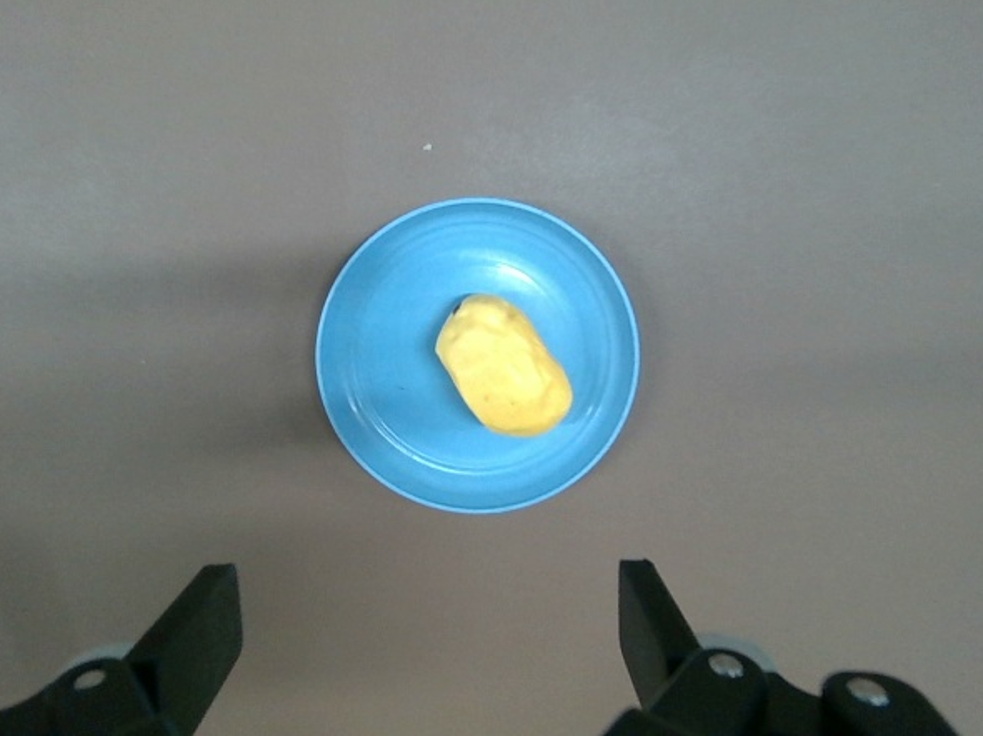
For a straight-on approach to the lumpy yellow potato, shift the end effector 3 centimeters to the right and 2 centimeters up.
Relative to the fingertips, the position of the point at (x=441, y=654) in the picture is lower.
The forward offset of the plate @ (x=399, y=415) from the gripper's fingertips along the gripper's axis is 25 centimeters.
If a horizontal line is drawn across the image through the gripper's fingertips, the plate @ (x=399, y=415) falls above it.
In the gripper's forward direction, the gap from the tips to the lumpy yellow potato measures 20 centimeters.
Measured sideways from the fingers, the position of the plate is 3 centimeters to the left.
